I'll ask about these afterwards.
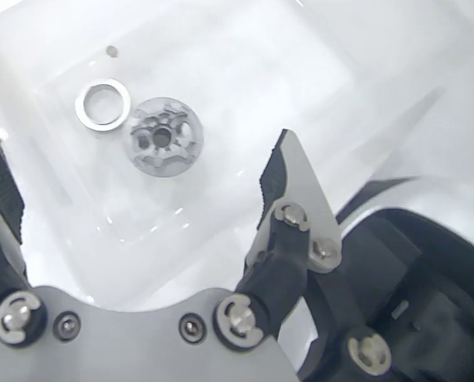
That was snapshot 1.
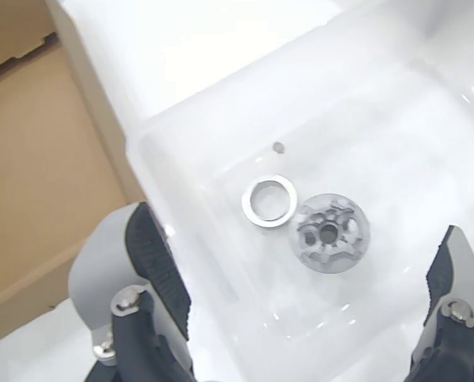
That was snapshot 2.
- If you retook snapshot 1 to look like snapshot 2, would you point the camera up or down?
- Up.
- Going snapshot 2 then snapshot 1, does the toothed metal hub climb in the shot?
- Yes.
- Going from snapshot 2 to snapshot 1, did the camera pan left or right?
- Right.
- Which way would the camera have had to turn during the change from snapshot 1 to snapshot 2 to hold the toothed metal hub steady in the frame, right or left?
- Right.
